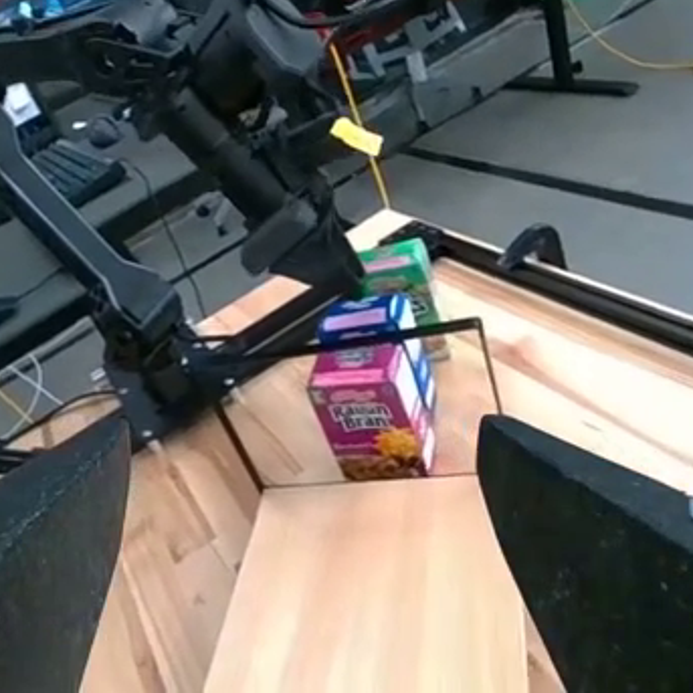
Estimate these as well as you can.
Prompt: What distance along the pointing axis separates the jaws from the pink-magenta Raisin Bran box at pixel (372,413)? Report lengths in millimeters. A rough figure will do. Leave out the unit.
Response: 358

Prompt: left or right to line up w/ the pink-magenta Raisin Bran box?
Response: right

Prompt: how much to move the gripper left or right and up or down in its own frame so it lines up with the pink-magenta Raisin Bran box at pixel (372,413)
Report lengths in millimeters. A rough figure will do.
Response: right 83 and down 183

